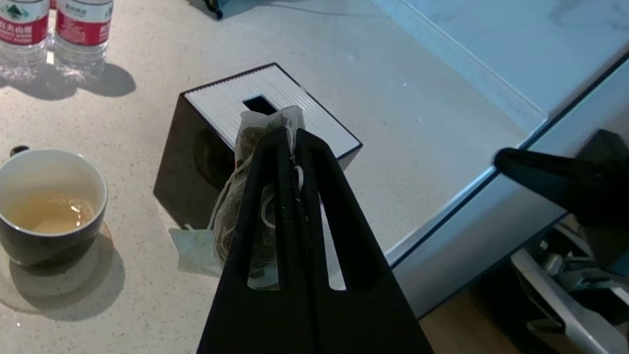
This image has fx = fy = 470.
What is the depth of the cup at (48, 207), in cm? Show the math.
Real span: about 10.2 cm
Endpoints: (48, 148), (48, 266)
Span in the image = 266 - 148 = 118 px
Distance from the camera = focal length * real span / span in the image = 470 * 10.2 / 118 = 40.6 cm
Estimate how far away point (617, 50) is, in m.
0.782
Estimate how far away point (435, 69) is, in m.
0.930
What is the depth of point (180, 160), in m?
0.465
